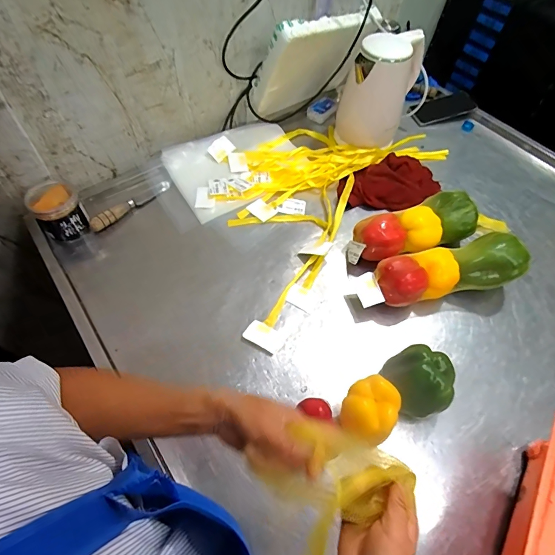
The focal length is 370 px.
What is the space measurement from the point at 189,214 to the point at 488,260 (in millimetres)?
559

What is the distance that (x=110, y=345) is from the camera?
606mm

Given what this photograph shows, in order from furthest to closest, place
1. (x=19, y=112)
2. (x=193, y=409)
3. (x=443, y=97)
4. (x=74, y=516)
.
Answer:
(x=443, y=97)
(x=19, y=112)
(x=193, y=409)
(x=74, y=516)

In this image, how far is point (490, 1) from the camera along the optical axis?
936mm

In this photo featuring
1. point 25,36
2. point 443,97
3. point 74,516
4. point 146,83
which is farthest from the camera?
point 443,97

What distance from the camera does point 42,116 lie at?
2.096ft

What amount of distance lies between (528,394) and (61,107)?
927mm

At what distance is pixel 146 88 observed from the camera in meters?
0.721

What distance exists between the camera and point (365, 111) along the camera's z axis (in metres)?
0.815

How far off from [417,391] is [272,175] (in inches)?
20.79

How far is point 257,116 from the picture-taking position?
0.916 m

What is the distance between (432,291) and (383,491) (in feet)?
1.262

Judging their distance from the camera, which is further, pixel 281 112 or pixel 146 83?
pixel 281 112

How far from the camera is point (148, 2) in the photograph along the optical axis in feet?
2.025

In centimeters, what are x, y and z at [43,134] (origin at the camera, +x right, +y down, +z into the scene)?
(-42.2, -25.8, 66.1)

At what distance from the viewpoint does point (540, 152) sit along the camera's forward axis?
892mm

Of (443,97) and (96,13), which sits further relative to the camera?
(443,97)

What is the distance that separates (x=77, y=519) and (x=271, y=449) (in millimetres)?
172

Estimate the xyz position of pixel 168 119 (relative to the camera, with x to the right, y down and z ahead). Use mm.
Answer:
(-235, -341, 794)

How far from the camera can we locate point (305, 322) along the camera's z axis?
0.644m

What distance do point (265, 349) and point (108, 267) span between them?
34.6 cm

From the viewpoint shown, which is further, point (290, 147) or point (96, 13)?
point (290, 147)

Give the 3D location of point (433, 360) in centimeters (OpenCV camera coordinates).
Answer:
(22.5, 11.9, 52.9)
